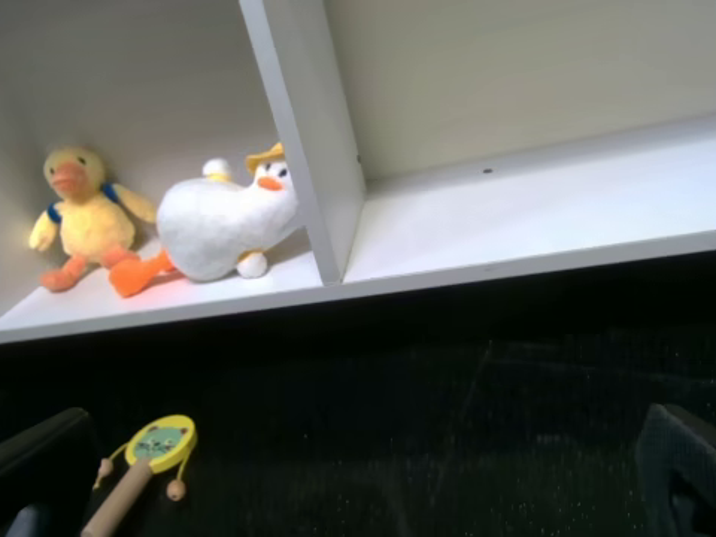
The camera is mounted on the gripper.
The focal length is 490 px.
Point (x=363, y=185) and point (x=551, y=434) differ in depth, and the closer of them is point (x=551, y=434).
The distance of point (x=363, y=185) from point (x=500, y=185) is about 124mm.
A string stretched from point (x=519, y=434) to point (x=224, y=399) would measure 219mm.
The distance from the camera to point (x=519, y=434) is 293mm.
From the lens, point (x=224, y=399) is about 380mm away.
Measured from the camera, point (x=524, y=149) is 464mm away.
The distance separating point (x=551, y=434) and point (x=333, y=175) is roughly 216mm.
